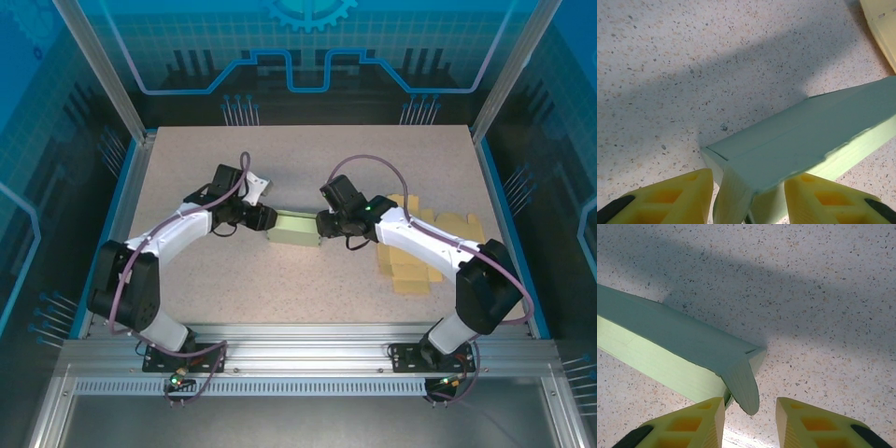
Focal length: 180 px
Using the camera on my hand, how far up or down is the box at pixel x=807, y=135 from where I point (metres)?
up by 0.019 m
Which way is the box at pixel x=807, y=135 from the fingertips, left or right, and how far (metres)?
right by 0.030 m
How far must you still advance to be level with the box at pixel x=807, y=135 (metres)?
0.012 m
